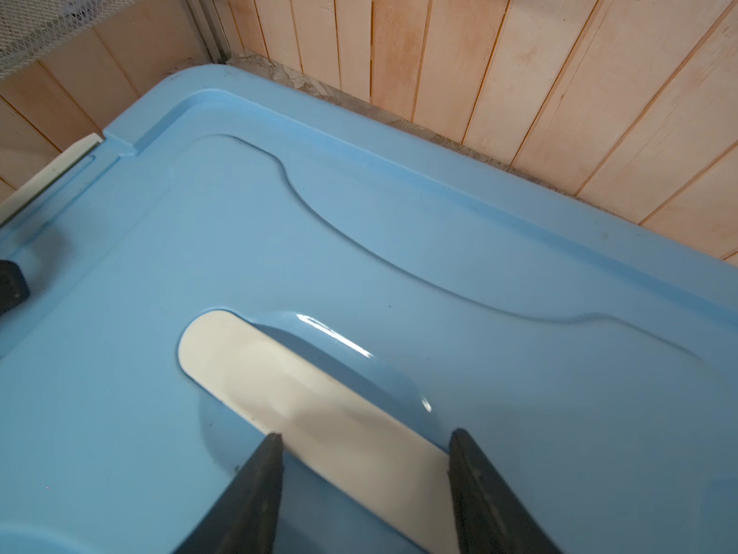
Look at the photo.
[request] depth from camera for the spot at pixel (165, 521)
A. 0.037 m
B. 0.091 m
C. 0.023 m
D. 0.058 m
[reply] B.
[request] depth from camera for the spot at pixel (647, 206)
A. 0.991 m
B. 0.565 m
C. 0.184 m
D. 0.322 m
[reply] D.
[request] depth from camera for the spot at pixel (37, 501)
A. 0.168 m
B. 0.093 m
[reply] B.
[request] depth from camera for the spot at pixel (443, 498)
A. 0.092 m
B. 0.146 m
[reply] A.
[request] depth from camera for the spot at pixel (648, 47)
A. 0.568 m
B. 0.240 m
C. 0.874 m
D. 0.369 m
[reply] B.
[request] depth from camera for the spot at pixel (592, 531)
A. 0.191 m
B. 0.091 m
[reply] B.
